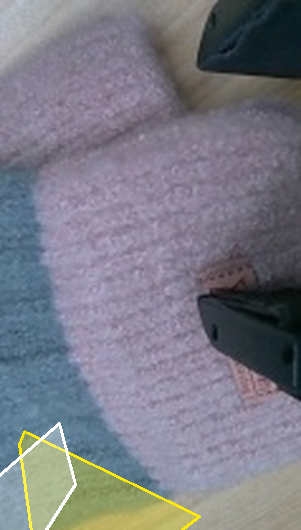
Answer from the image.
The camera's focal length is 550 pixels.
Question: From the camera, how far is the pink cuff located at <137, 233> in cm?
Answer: 10.8

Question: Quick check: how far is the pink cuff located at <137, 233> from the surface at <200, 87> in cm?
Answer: 3.9

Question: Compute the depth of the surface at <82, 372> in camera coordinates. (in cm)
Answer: 12.4

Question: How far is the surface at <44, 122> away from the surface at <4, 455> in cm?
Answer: 8.2

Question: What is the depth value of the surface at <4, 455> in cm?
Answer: 14.2

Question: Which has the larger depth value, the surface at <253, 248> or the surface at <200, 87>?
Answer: surface at <200, 87>

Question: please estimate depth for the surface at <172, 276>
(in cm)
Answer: 10.8

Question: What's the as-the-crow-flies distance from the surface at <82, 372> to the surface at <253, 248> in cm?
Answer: 4.9

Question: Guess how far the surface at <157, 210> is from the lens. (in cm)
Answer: 10.7

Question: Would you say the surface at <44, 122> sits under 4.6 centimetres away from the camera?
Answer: no

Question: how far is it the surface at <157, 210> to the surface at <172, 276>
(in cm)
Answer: 1.3

